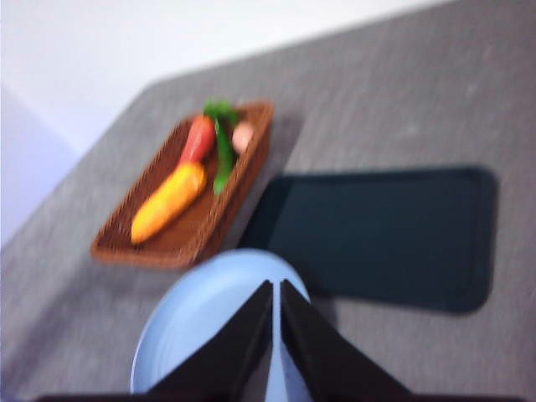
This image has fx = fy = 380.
(1) The gripper needs to line up with the light-blue plate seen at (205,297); what side-to-side move does that take? A rough figure will do.
Solution: Left 3 in
(2) Along the viewing direction, how far away is the brown wicker basket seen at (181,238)? A rough figure will do.
Solution: About 20 in
(3) Up-down offset from the TCP line to the light-blue plate, per the wrist camera? A rough figure will do.
Solution: Down 7 in
(4) Forward distance along the gripper's axis, fingertips to the light-blue plate? A rough figure will do.
Solution: About 10 in
(5) On which side, left or right, of the fingers is the brown wicker basket?
Solution: Left
